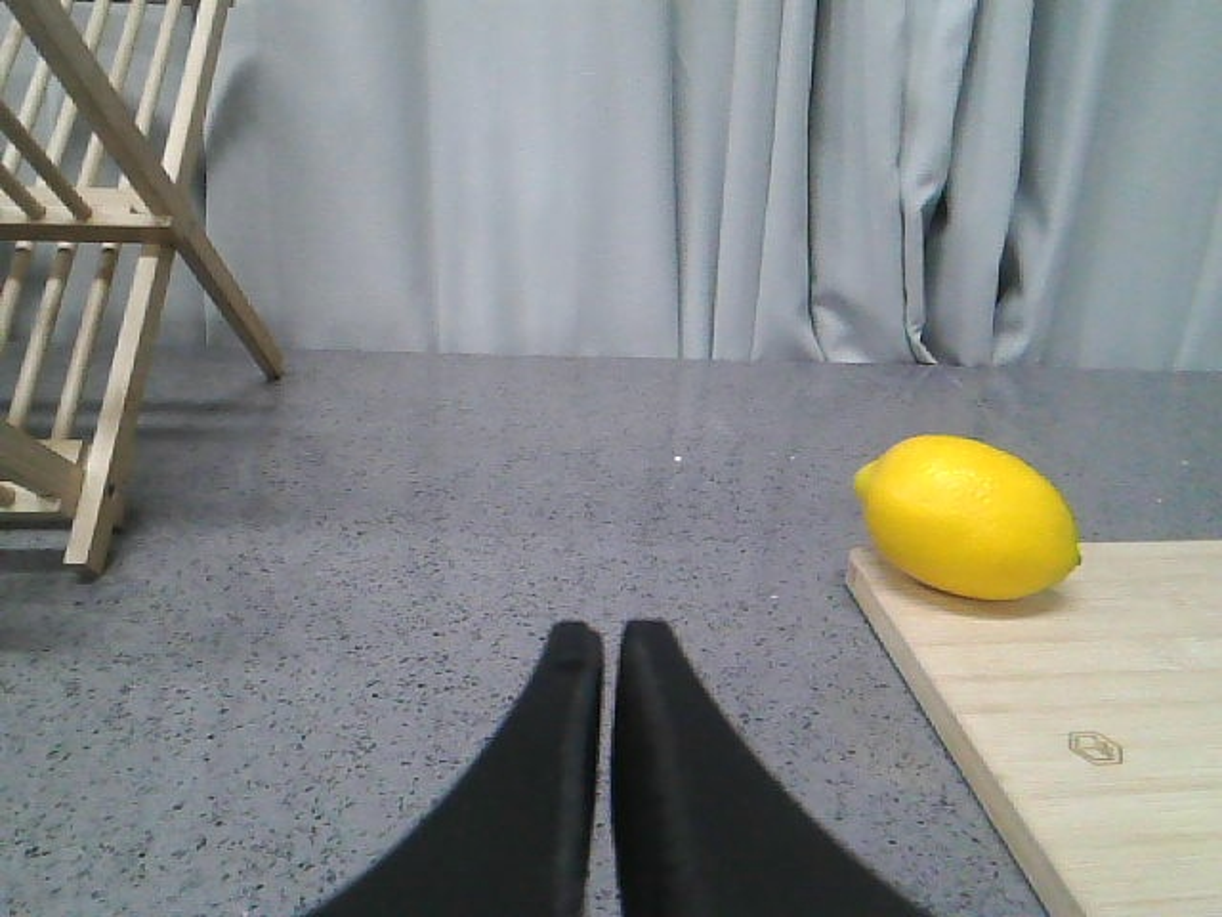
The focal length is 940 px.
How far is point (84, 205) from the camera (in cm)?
47.1
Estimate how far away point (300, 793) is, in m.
0.31
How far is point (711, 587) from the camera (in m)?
0.44
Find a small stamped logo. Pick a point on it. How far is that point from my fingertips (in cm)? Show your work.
Where the fingertips would meet: at (608, 687), depth ≈ 11.6 cm
Small stamped logo: at (1096, 749), depth ≈ 31.6 cm
Ahead = object depth - fingertip depth = 31.6 - 11.6 = 20.0 cm
Right of the fingertips ≈ 16.2 cm
Down from the fingertips ≈ 7.7 cm
Straight-line distance = √(ahead² + right² + down²) = √(20.0² + 16.2² + 7.7²) = 26.9 cm
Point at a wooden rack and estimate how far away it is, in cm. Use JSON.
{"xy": [65, 476], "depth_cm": 41.7}
